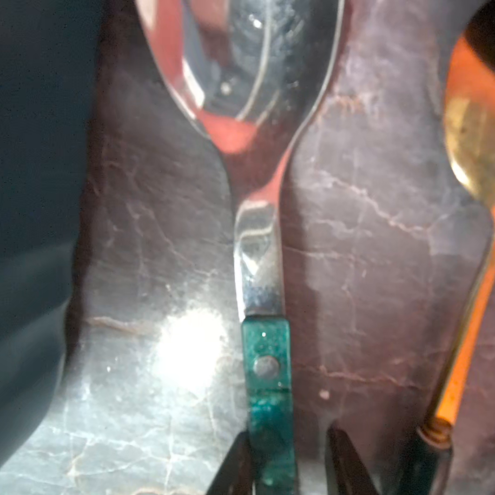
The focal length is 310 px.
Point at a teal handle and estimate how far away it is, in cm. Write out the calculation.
Pixel: (264, 332)
Opposite edges: (250, 438), (292, 436)
Span in pixels = √((292 − 250)² + (438 − 436)²) = 42 px
True span ≈ 1.1 cm
Depth = focal length × true span / span in pixels = 310 × 1.1 / 42 = 8.1 cm
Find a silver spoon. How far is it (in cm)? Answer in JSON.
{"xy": [242, 55], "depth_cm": 7.0}
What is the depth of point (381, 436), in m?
0.10
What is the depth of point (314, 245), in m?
0.08
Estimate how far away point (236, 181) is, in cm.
7.7
